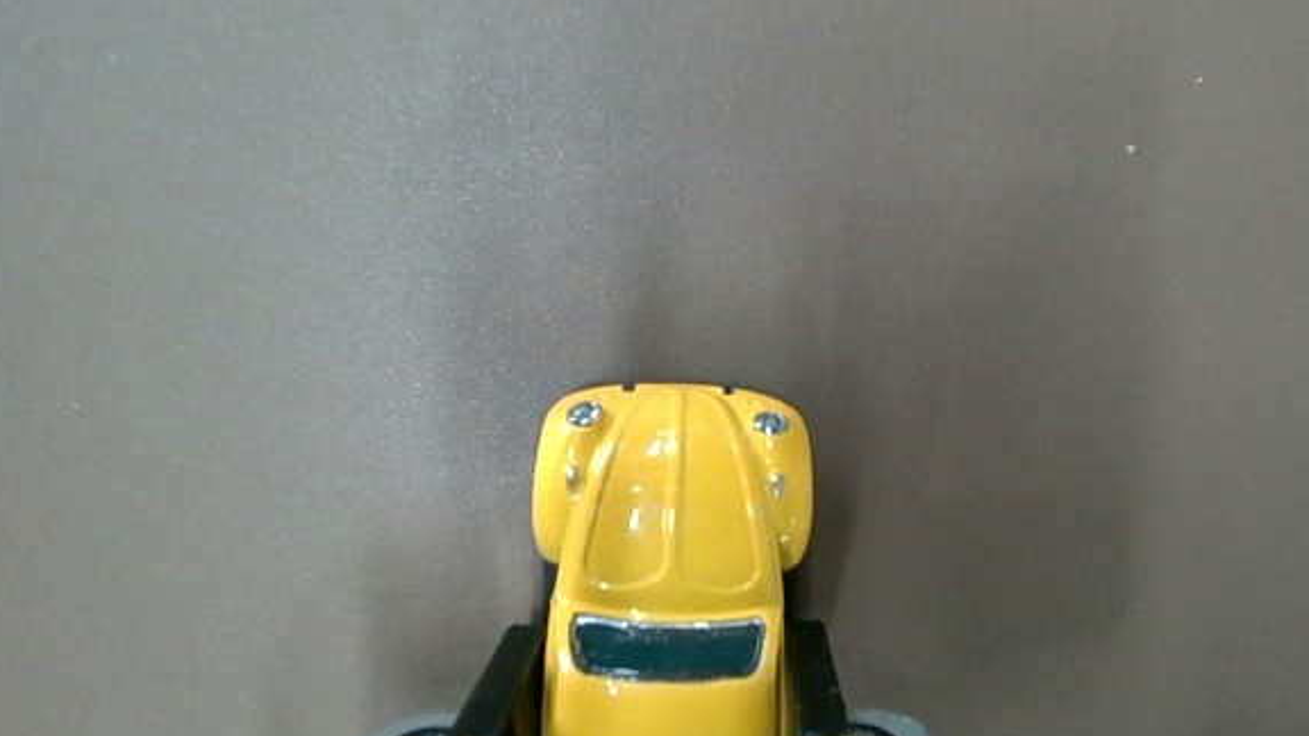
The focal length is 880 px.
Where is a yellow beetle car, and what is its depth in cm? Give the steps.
Position in the image: (673, 487)
Endpoints: (547, 627), (783, 630)
Size in pixels = sqrt((783 - 547)^2 + (630 - 627)^2) = 236 px
True size: about 3.5 cm
Distance = focal length * true size / size in pixels = 880 * 3.5 / 236 = 13.1 cm
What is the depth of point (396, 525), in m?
0.162
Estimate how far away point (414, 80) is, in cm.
15.9
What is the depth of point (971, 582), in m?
0.167
